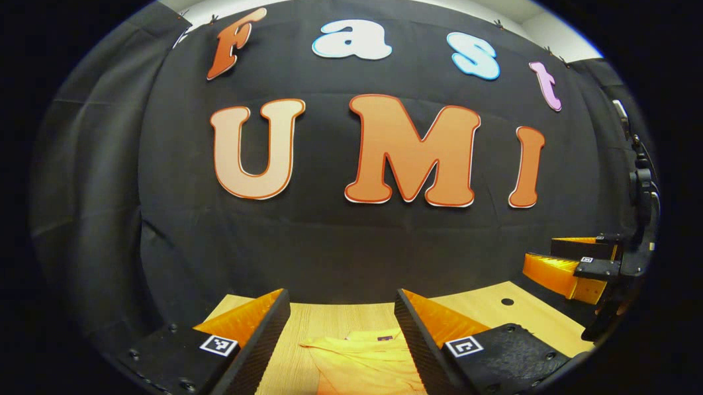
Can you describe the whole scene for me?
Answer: A wide-angle view shows an open gripper with orange and black jaws above a light wooden table, with a yellow-orange piece of fabric lying on it. Behind the table hangs a dark cloth backdrop with large letters reading "Fast UMI". Another orange and black gripper can be seen at the right side.
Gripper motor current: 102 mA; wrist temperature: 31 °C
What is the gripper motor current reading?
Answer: 102 mA
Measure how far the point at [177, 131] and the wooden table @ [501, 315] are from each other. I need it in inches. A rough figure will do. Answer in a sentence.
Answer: The vector from the point at [177, 131] to the wooden table @ [501, 315] has a length of 50 inches.
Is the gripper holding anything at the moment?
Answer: No, the jaws are open and nothing is held between them.
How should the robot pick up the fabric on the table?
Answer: Pinch a loose edge or fold gently between the jaws and lift slowly so the fabric doesn't snag or slip.
